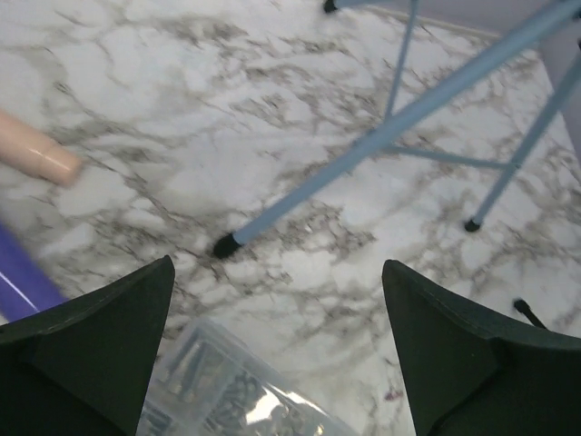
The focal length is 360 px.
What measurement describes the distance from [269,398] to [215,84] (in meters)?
0.31

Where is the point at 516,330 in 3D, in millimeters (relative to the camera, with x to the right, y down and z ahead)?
(48, 23, 76)

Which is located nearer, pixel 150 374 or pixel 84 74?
pixel 150 374

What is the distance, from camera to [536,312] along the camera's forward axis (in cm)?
52.3

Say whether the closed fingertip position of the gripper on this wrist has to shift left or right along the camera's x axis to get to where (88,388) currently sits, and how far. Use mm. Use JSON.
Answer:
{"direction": "left", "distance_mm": 45}

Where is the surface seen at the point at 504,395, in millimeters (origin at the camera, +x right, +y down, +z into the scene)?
(39, 32, 65)

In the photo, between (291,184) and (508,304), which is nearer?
(291,184)

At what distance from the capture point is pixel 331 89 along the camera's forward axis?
0.44 metres

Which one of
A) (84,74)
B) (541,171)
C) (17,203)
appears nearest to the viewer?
(17,203)

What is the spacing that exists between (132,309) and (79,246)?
8.12 inches

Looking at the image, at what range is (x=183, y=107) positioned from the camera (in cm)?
34.7

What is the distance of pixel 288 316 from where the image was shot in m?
0.34

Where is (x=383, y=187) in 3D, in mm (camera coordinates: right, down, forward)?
(112, -43, 441)

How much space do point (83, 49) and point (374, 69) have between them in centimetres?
34.8

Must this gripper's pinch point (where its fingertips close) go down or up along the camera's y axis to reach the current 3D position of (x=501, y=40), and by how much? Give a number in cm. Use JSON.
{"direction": "up", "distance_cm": 13.4}

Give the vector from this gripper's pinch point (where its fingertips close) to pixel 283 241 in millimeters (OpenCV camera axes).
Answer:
(-3, 0, 213)

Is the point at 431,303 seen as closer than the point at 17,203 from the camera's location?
Yes

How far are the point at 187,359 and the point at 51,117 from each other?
0.753ft

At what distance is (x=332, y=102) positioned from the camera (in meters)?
0.44

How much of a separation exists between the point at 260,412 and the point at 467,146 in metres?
0.47

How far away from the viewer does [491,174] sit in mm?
553

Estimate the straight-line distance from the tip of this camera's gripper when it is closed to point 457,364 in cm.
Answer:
8.2

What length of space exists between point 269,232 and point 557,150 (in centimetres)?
63.0

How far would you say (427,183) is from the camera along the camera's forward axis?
18.90 inches

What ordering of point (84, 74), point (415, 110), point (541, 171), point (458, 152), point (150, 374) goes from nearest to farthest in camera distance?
point (150, 374), point (415, 110), point (84, 74), point (458, 152), point (541, 171)

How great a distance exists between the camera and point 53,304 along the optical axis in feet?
0.76

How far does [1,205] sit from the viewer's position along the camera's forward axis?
26.3cm
